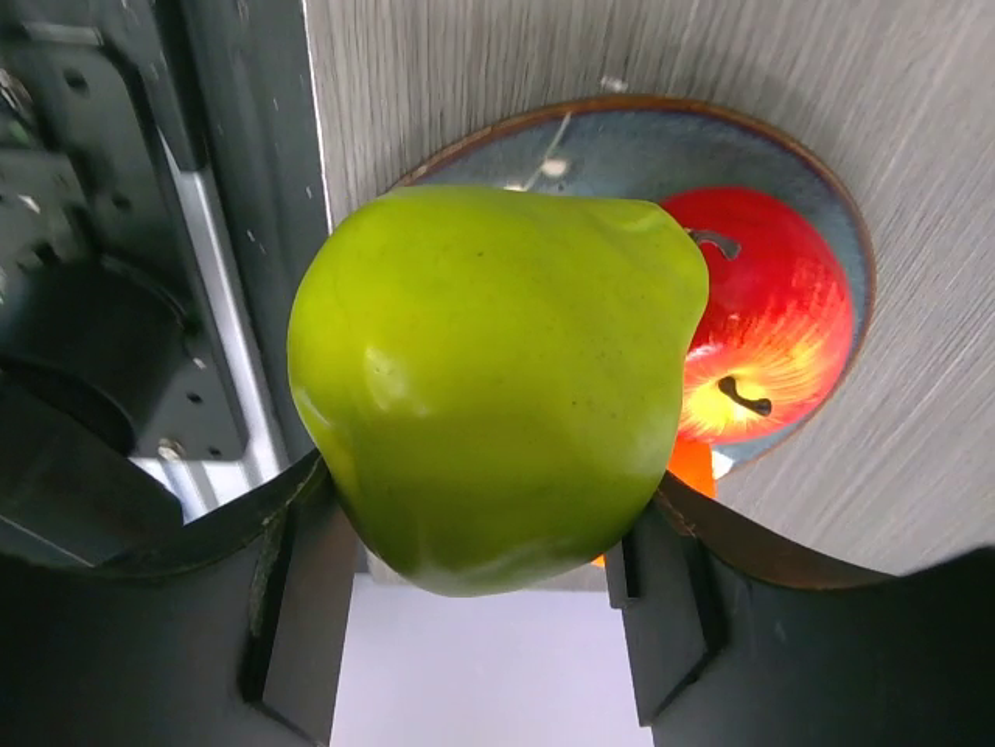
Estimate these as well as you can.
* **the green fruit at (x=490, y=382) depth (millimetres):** 86
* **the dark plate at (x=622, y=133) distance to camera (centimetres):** 18.4
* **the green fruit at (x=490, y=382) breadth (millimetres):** 64
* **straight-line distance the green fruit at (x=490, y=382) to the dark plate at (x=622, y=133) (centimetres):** 12.9
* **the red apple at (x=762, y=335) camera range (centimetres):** 16.4
